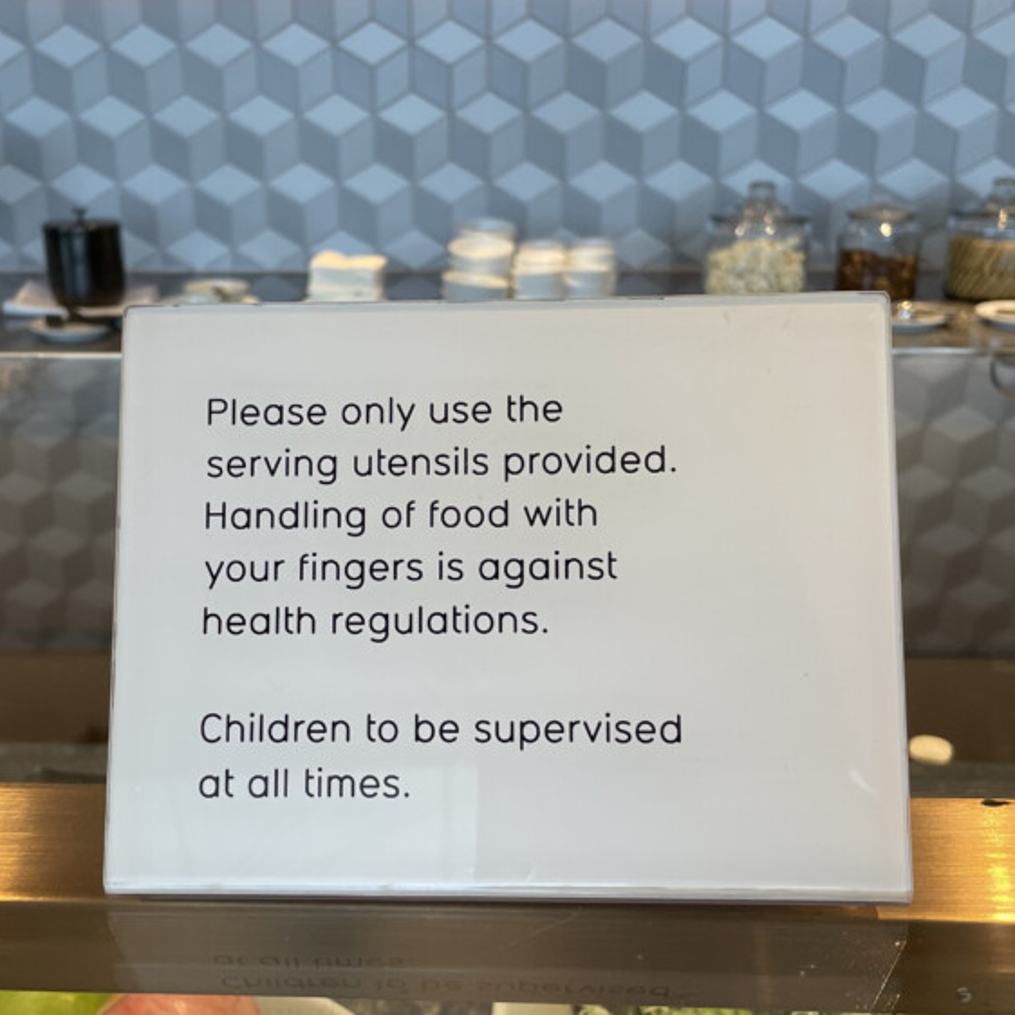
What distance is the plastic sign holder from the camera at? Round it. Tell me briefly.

2 feet or so.

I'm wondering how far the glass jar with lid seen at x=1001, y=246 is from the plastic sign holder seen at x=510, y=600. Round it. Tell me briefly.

It comes to 7 feet.

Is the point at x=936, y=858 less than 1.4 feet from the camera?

Nope

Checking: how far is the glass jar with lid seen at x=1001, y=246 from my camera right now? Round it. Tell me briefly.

It's 8 feet away.

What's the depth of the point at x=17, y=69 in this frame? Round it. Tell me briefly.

It's roughly 9 feet from the lens.

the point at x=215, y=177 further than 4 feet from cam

Yep

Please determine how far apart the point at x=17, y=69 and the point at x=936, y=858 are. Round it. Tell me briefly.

Around 8 feet.

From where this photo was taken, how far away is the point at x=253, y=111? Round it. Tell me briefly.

That's 9 feet.

